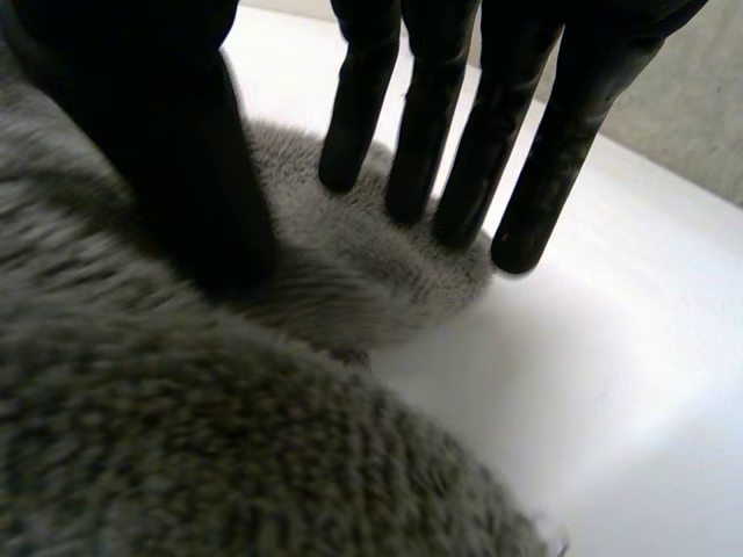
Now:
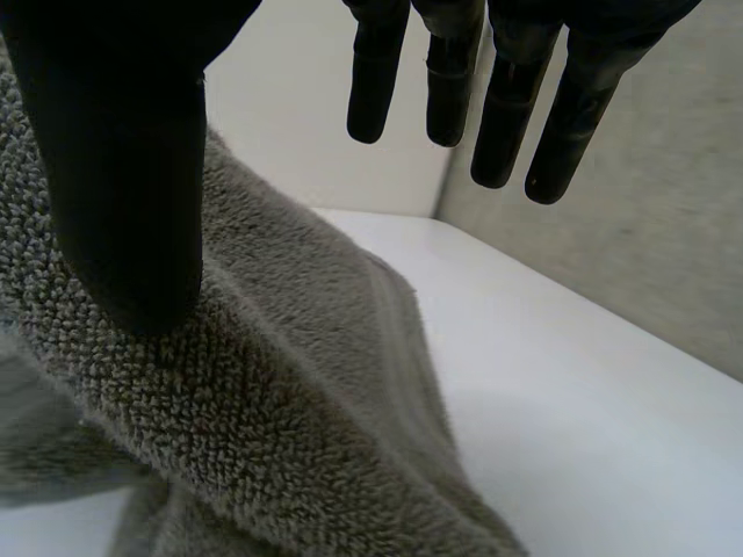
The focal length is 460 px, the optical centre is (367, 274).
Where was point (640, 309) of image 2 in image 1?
[619, 123]
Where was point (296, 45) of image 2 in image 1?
out of view
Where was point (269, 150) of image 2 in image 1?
out of view
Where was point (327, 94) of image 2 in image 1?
out of view
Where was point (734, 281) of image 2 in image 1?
[718, 85]
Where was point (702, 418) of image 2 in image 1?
[665, 205]
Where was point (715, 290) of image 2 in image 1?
[698, 97]
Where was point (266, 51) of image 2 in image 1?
out of view
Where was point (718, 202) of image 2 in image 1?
out of view
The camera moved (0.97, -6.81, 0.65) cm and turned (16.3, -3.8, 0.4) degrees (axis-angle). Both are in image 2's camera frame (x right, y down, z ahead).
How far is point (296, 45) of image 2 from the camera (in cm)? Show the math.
Same point in image 1: out of view, so can't triangulate
Estimated depth ≈ 63.0 cm
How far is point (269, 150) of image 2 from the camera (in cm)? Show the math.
Same point in image 1: out of view, so can't triangulate
Estimated depth ≈ 67.8 cm
